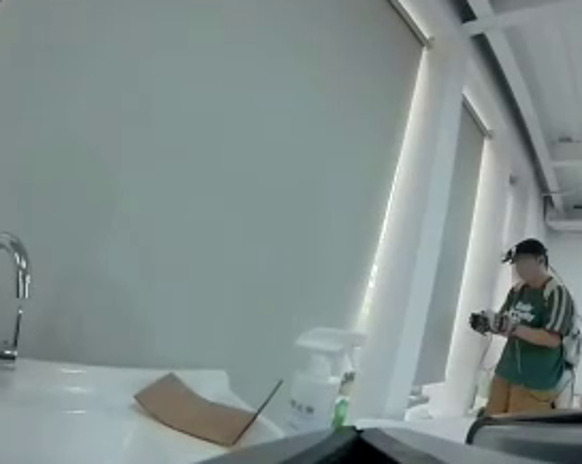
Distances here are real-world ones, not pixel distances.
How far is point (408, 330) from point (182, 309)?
949 millimetres

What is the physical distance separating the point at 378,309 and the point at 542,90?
227.7 centimetres

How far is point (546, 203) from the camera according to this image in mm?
3207

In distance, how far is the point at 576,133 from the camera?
2239 mm

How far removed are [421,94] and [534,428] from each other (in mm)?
1812

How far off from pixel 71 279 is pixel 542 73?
9.615ft

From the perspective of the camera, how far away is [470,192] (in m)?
2.097

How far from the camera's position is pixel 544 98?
206.3 centimetres

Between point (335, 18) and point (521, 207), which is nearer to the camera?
point (335, 18)

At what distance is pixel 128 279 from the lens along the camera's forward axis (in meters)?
0.792

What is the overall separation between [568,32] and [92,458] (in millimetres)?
2811

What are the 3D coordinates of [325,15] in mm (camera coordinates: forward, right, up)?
(1179, 105, 870)

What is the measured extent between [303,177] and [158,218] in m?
0.521

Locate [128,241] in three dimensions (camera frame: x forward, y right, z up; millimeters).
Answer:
(794, -409, -18)

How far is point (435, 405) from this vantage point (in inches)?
75.58

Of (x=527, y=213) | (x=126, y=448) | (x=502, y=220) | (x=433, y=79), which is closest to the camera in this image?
(x=126, y=448)

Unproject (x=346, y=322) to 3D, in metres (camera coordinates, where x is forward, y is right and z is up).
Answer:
(1.323, 0.231, -0.389)

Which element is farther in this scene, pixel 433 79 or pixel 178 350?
pixel 433 79

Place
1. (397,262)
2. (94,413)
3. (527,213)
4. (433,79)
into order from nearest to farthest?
1. (94,413)
2. (397,262)
3. (433,79)
4. (527,213)

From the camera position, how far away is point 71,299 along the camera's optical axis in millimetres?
703

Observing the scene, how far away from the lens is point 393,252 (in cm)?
142.3

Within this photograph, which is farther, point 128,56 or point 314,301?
point 314,301

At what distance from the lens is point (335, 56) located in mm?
1229
